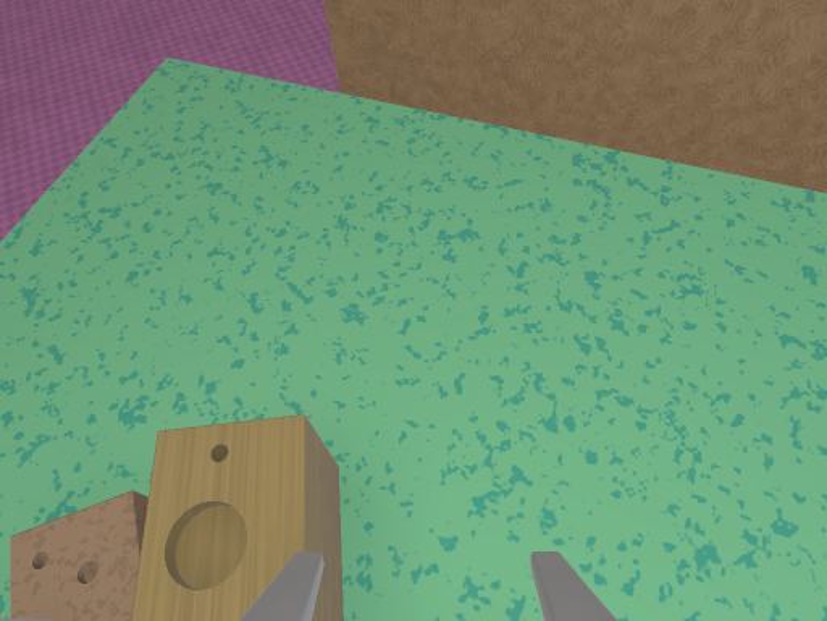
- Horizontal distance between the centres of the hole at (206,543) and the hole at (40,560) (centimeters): 7.7
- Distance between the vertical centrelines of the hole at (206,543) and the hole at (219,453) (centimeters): 2.4
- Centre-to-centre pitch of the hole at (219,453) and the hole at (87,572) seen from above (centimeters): 6.4
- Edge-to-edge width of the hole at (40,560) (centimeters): 0.5
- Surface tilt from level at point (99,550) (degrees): 0
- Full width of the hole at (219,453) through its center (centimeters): 0.5
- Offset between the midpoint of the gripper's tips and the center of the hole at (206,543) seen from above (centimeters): 5.9
